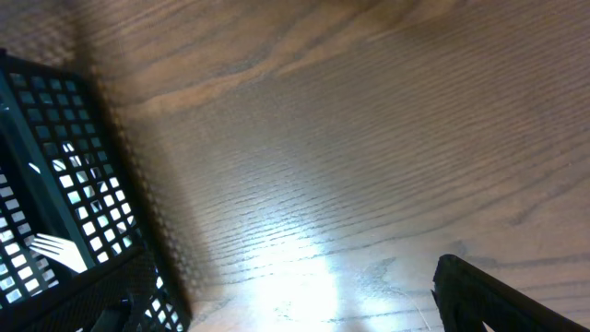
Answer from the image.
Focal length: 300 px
How far does the black basket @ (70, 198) sit from the gripper fingertips? Measure in centimetres.
18.7 cm
What forward distance along the tool axis separates the fingertips from the fork? Measure in centimetres.
14.5 cm
how far left-right is the fork relative to the hand
Measure in centimetres.
22.3 cm to the left
